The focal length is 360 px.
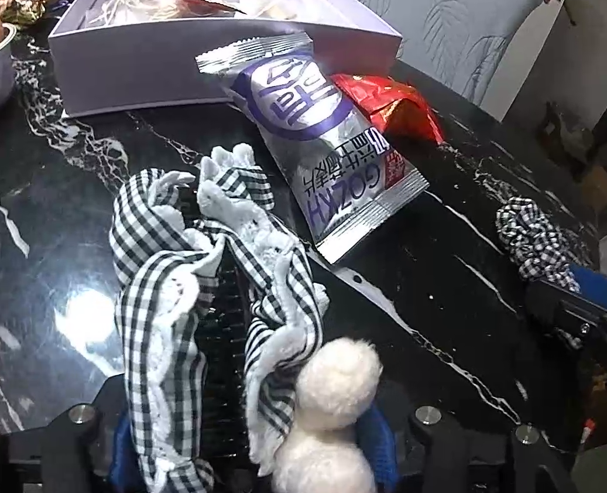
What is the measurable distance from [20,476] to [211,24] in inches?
8.39

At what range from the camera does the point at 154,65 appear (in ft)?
0.574

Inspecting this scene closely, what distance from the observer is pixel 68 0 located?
31.3 cm

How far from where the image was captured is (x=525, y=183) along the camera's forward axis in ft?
0.808

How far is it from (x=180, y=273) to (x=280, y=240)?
0.097ft

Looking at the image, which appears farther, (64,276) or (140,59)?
(140,59)

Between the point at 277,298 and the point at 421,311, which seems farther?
the point at 421,311

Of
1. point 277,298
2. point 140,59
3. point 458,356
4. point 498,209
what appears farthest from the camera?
point 498,209

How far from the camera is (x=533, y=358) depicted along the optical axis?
15.4 centimetres

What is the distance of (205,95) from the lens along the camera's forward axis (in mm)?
204

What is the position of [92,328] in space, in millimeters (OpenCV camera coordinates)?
(-79, 31, 116)

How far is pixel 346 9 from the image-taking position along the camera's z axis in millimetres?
261

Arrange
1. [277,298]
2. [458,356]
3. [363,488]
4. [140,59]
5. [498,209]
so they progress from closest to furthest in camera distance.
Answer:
1. [363,488]
2. [277,298]
3. [458,356]
4. [140,59]
5. [498,209]

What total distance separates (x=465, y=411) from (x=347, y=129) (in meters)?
0.130

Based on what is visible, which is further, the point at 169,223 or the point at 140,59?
the point at 140,59

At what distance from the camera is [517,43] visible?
43.83 inches

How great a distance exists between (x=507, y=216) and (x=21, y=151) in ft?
0.949

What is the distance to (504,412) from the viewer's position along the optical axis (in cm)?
13.4

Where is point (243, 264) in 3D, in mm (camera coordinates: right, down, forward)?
(-15, 4, 89)

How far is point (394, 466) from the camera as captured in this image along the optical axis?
64 millimetres

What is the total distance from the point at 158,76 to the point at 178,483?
7.96 inches

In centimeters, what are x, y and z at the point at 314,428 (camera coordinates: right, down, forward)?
(0.3, 4.1, 7.4)

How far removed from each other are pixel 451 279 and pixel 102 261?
16.3 cm
